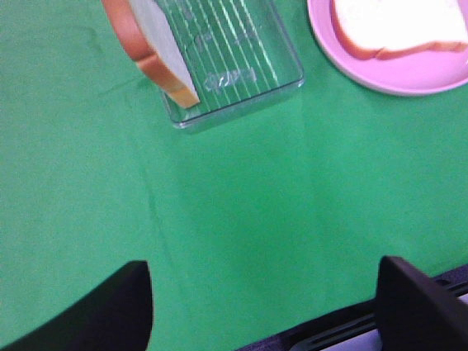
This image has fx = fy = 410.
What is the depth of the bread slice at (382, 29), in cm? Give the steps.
Physical span: about 13.3 cm
Endpoints: (334, 29), (466, 29)
Span in the image = 466 - 334 = 132 px
Distance = focal length * physical span / span in the image = 410 * 13.3 / 132 = 41.3 cm
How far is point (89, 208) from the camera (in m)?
0.399
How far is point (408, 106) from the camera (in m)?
0.430
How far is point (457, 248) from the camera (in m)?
0.404
